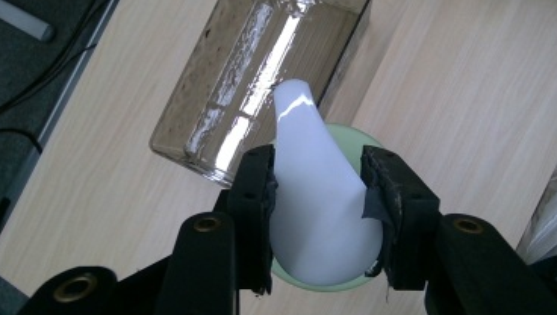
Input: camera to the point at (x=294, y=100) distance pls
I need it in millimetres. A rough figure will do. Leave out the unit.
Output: 137
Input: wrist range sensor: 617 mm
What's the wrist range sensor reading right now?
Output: The wrist range sensor reads 617 mm.
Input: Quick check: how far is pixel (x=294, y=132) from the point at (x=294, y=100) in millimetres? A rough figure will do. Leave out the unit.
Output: 23
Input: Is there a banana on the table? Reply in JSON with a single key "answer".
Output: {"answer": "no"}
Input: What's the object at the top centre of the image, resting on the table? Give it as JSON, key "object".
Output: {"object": "clear rectangular container"}
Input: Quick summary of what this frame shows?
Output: A black two-finger gripper holds a smooth white tapered object above a pale green round item on a light wood table, next to a clear rectangular container.
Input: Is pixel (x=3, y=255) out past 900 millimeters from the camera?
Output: no
